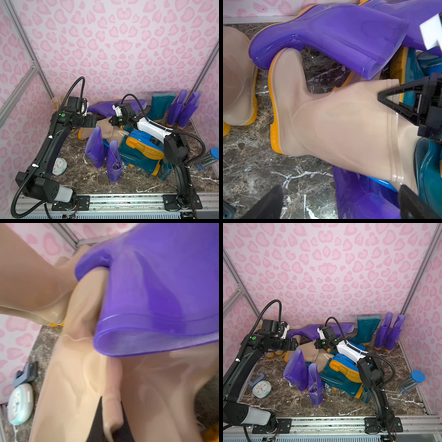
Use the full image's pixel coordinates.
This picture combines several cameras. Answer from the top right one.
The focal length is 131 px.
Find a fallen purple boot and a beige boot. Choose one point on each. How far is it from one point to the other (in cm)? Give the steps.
Fallen purple boot: pixel (329, 34), depth ≈ 30.9 cm
Beige boot: pixel (339, 122), depth ≈ 25.4 cm
Gap in the image plane ≈ 19.3 cm
Depth gap = 30.9 - 25.4 = 5.5 cm
Straight-line distance = √(gap in the image plane² + depth gap²) = √(19.3² + 5.5²) = 20.1 cm
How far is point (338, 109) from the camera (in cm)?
25.5
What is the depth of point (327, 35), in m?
0.308
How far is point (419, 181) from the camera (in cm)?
26.8
